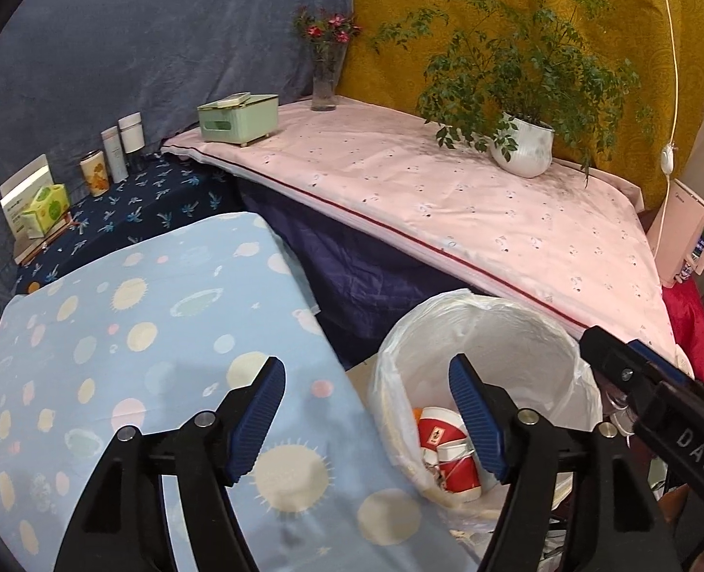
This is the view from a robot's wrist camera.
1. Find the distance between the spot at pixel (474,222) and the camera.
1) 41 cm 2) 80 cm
1
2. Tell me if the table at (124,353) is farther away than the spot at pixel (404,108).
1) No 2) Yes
1
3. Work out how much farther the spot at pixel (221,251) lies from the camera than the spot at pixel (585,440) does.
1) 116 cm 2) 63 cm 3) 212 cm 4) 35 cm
4
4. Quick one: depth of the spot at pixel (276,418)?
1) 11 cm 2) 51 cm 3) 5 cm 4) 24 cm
4
